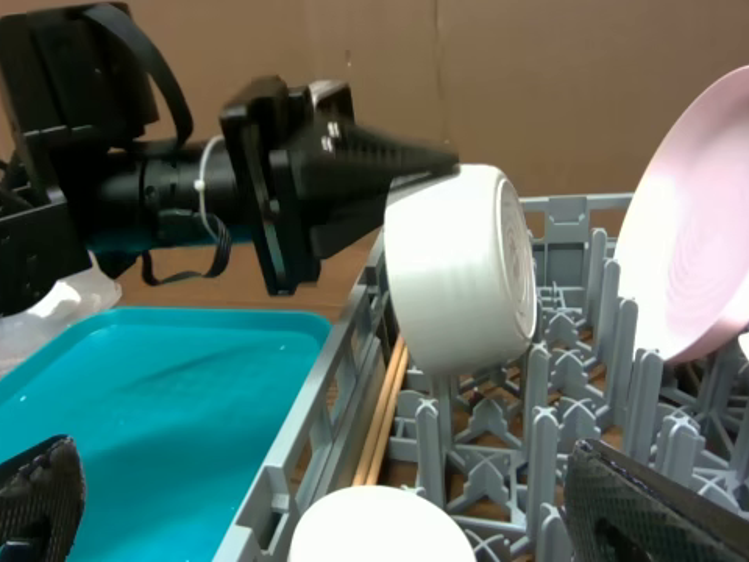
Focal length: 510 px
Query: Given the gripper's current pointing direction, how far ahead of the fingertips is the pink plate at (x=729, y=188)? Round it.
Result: 23cm
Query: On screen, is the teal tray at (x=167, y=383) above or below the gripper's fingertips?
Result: Above
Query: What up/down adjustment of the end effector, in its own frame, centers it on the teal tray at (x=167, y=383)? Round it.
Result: 20cm down
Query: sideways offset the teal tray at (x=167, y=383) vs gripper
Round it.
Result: 14cm to the left
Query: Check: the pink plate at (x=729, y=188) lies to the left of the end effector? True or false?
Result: False
